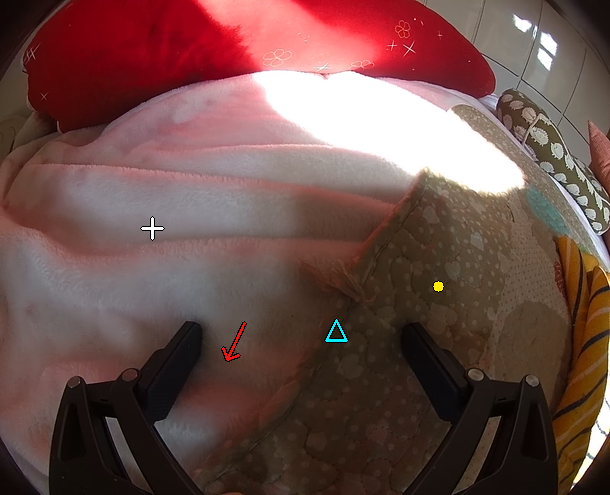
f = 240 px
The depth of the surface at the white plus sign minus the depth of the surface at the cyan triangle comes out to 2 centimeters.
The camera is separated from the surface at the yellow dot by 10 centimeters.
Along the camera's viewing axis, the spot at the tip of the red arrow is 8 centimeters out.
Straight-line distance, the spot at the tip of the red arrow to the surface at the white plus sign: 8 centimeters.
